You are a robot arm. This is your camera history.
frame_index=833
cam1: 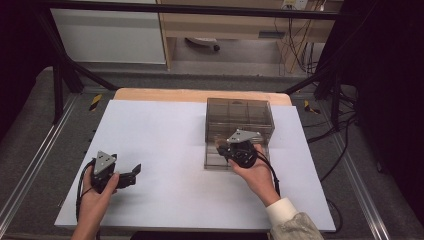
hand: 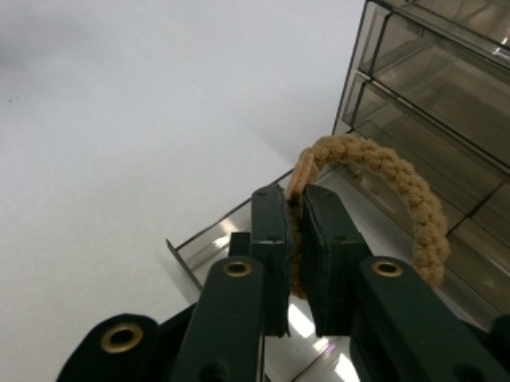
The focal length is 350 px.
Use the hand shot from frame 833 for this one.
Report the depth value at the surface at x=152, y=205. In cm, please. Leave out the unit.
20.4
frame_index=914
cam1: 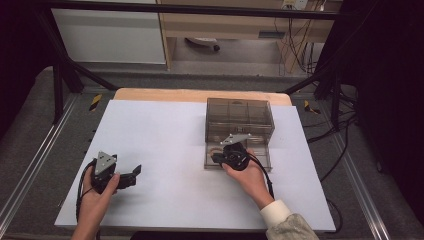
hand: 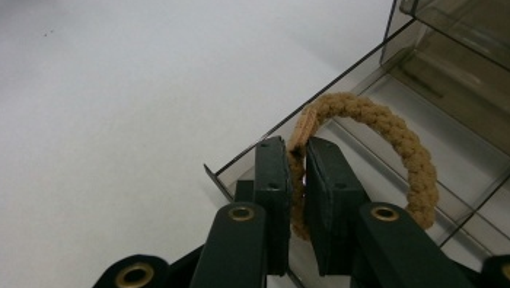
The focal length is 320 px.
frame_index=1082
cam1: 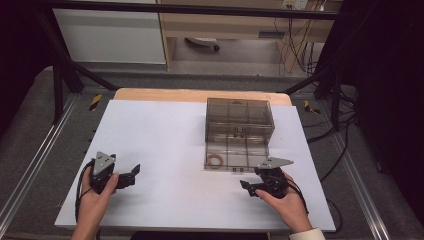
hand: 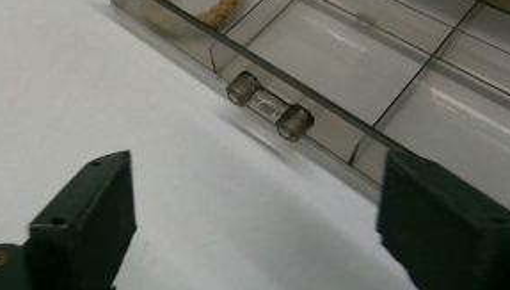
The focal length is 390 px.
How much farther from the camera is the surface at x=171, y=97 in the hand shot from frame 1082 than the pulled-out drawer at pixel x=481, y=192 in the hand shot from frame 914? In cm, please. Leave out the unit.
4.0
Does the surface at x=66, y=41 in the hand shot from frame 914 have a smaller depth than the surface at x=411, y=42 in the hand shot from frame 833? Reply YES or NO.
NO
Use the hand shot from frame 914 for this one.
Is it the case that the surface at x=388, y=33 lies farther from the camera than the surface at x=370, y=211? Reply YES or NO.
YES
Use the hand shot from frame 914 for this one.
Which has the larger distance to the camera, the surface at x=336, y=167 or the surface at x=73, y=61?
surface at x=73, y=61
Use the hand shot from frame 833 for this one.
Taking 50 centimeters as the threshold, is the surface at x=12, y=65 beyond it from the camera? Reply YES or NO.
NO
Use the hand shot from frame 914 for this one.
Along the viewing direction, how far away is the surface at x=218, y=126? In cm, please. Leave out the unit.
17.2
